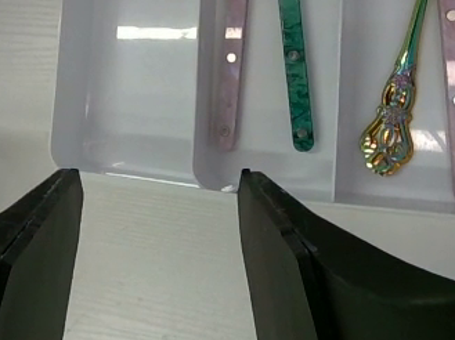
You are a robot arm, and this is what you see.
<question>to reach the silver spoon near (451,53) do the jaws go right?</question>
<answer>Yes</answer>
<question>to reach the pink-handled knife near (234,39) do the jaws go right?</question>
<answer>Yes</answer>
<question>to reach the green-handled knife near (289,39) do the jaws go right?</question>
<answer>Yes</answer>
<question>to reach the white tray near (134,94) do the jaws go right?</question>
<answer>No</answer>
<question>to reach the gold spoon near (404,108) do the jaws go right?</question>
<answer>Yes</answer>
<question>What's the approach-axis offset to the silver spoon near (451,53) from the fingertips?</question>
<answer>13.5cm ahead.</answer>
